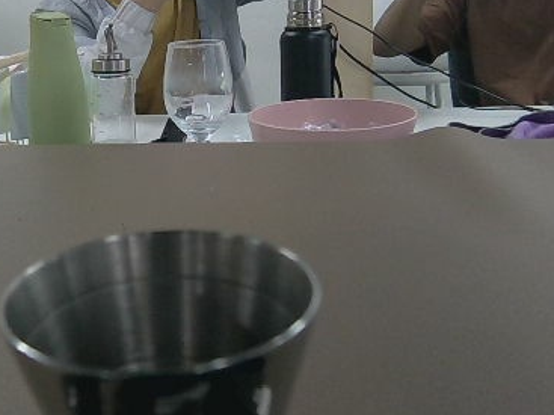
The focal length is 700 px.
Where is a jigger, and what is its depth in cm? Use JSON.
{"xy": [157, 341], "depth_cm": 12.6}
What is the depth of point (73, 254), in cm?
12.0
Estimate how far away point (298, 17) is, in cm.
96.6
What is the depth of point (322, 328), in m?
0.325
